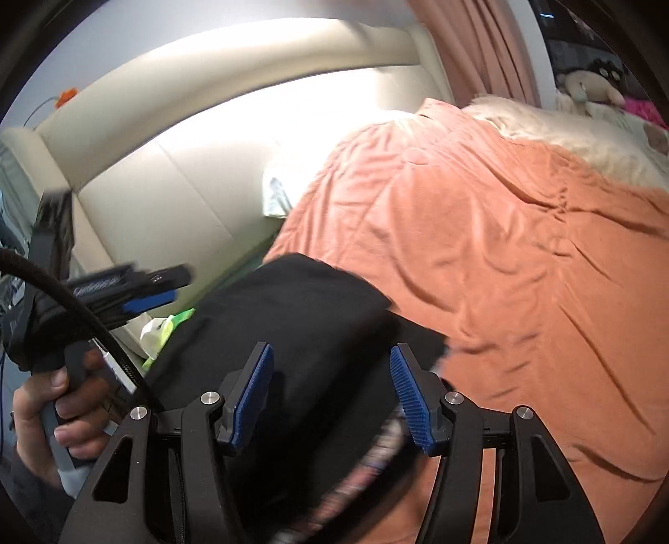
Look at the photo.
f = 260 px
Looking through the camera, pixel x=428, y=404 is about 7 cm away.
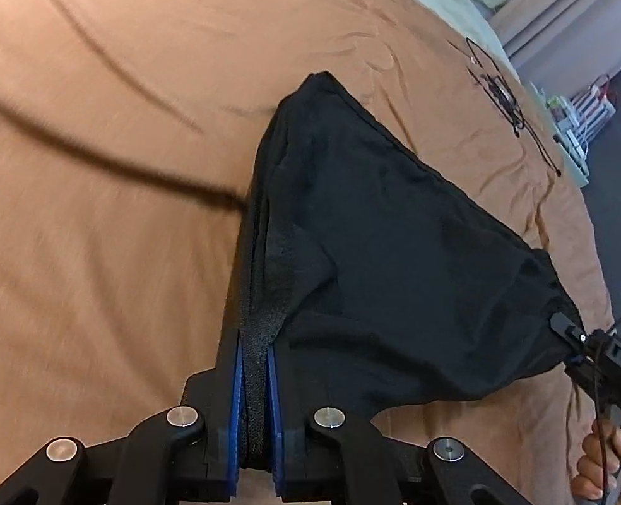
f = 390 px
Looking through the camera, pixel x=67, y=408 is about 14 cm away.
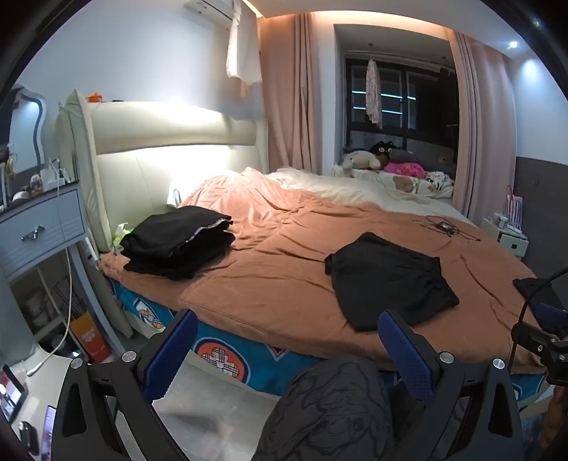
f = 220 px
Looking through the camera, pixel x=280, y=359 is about 40 cm away.
